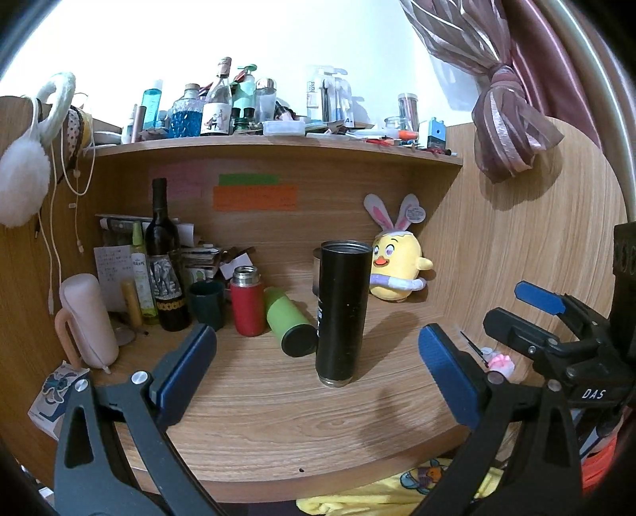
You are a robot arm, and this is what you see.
Query: Tell me the distance from the viewpoint to the black cup at (341,311). Use inches. Roughly is fine.
Result: Depth: 11 in.
Query: Can you estimate how far the desk at (278,416) is from the black cup at (341,311)? Use inches. Roughly is fine.
Result: Looks like 6 in.
Query: Estimate the distance from the camera to the spot at (442,441). Use inches. Roughly is fine.
Result: I'd estimate 9 in.
